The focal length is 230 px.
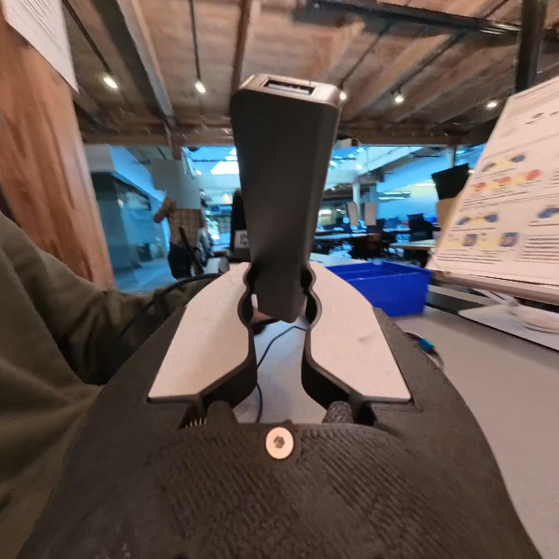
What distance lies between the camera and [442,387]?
0.065 m

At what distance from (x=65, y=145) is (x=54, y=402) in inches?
33.24

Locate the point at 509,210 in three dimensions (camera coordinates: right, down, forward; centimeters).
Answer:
(42.0, -12.6, 42.9)

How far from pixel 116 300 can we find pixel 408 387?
0.446 metres

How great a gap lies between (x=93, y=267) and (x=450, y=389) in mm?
983

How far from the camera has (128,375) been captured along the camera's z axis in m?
0.068

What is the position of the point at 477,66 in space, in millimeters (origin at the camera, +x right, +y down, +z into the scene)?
(3208, -3458, 3803)

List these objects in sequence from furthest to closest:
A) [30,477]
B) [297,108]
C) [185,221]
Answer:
[185,221] → [30,477] → [297,108]

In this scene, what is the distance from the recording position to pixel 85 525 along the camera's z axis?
40 mm

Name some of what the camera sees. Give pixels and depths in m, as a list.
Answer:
- hub [281,193]: 0.084 m
- poster [502,205]: 0.443 m

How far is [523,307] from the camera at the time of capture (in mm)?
516

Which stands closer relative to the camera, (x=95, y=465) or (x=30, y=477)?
(x=95, y=465)

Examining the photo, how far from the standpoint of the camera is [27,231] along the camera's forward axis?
698 millimetres

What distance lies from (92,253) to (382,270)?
950mm

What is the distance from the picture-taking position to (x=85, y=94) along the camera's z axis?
12.354 ft

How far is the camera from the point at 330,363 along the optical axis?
0.235 feet

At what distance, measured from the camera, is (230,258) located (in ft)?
0.996

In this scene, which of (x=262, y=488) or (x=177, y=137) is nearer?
(x=262, y=488)
